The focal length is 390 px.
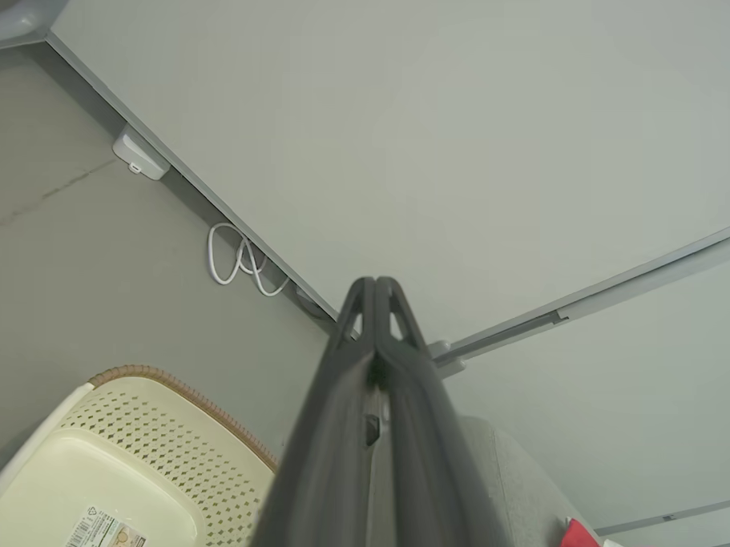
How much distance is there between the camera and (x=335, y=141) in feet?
2.17

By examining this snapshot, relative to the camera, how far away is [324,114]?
633mm

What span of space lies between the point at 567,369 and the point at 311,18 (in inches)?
36.89

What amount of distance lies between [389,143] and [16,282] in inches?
21.73

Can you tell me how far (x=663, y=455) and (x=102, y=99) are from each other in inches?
68.10

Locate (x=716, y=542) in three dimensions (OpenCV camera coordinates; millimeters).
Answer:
(1212, 936, 1237)

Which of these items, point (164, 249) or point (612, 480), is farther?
point (612, 480)

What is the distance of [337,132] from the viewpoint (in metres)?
0.65

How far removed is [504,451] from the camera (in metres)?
0.62

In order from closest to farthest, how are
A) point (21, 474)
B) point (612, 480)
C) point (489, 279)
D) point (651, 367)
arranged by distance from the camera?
point (21, 474) < point (489, 279) < point (651, 367) < point (612, 480)

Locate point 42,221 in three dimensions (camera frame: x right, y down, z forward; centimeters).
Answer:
(-44.8, -7.3, 55.0)

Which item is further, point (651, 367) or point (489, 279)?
point (651, 367)

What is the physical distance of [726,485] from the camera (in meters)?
1.24

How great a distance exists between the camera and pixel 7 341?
0.46m

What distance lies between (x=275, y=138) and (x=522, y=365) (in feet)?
2.53

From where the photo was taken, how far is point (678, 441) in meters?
1.10

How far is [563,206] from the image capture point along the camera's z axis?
2.265ft

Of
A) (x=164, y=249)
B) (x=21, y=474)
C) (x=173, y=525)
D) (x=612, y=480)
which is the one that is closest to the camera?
(x=21, y=474)

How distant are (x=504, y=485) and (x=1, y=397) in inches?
25.38

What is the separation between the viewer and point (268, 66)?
0.60 metres

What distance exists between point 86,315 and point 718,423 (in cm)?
151.1

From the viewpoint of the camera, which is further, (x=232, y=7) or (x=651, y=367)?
(x=651, y=367)

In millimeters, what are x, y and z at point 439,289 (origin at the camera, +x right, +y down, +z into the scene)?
(162, 34, 835)
